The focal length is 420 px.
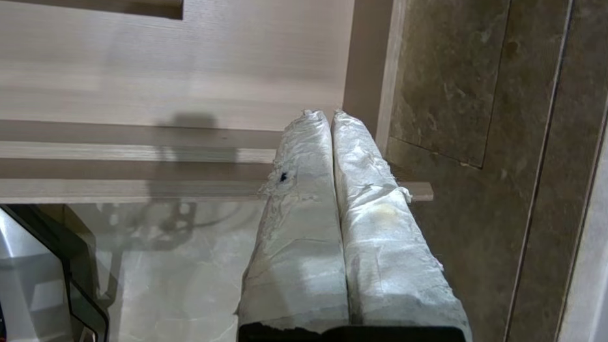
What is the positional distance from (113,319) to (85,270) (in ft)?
0.773

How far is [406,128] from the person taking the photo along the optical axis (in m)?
0.708

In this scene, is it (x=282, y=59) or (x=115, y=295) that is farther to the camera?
(x=115, y=295)

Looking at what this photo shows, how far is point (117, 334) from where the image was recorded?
89.5 centimetres

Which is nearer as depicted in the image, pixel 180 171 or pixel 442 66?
pixel 180 171

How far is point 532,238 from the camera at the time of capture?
446 mm

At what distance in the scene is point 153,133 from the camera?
0.526 meters

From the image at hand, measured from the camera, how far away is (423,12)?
25.53 inches

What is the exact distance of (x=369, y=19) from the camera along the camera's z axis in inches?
22.22

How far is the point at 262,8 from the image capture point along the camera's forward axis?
556 mm

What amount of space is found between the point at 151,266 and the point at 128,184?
0.543 m

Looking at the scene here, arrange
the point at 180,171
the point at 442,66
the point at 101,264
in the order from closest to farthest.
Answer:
the point at 180,171 → the point at 442,66 → the point at 101,264

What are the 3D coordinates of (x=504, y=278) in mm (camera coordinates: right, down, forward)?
(227, 121, 486)

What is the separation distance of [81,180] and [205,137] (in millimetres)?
177

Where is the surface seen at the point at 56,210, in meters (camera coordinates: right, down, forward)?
(-0.426, 0.068, 0.711)

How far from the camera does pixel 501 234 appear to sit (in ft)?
1.607

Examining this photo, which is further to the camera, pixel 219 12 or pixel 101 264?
pixel 101 264

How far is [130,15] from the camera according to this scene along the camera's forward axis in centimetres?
50.2

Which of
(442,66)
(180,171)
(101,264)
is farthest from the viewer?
(101,264)

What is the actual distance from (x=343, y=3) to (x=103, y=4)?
0.320m

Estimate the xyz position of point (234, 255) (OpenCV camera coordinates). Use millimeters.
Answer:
(-155, 186, 941)

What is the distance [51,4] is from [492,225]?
1.890 ft

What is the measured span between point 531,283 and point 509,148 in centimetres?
14.6
